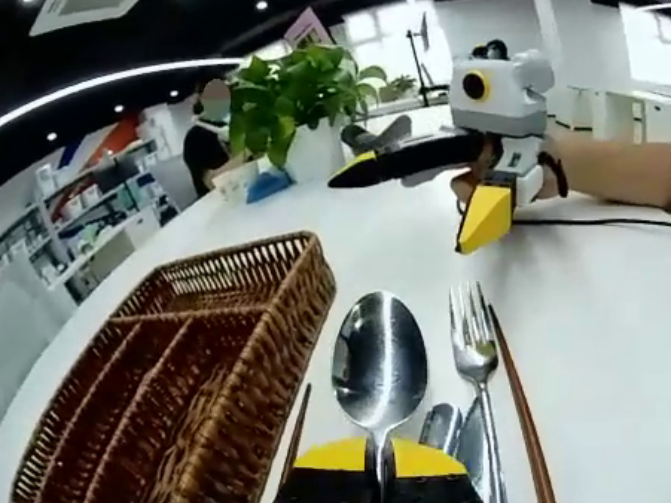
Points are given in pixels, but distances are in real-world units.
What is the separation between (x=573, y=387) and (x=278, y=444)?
15.9 cm

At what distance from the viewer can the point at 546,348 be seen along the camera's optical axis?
0.494 ft

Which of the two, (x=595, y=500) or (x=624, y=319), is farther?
(x=624, y=319)

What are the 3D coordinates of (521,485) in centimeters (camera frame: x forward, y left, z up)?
(8.2, -7.1, -9.2)

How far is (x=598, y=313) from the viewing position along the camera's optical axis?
0.511 feet

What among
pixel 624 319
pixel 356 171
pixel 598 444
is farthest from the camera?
pixel 356 171

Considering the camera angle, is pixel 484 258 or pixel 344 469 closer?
pixel 344 469

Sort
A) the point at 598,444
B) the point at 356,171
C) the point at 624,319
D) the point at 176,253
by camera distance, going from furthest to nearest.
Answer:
the point at 176,253, the point at 356,171, the point at 624,319, the point at 598,444

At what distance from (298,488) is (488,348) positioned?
12.9 cm

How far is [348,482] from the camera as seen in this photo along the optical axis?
7.2 centimetres

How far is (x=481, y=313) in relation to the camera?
18.4 cm

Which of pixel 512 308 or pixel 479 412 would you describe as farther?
pixel 512 308

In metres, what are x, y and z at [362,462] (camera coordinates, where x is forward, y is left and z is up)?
(0.083, -0.007, -0.066)

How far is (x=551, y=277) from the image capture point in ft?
0.689

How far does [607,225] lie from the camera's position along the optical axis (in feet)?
0.808

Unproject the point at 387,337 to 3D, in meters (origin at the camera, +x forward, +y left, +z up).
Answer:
(0.137, -0.023, -0.039)

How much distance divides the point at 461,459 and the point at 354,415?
0.165ft

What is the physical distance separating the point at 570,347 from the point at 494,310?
0.062 meters

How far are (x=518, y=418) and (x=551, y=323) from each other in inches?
3.36

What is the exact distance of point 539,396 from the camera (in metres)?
0.121

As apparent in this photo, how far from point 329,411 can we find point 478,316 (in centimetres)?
10.9

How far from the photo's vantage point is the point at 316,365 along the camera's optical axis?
0.186 m

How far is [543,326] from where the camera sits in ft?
0.551
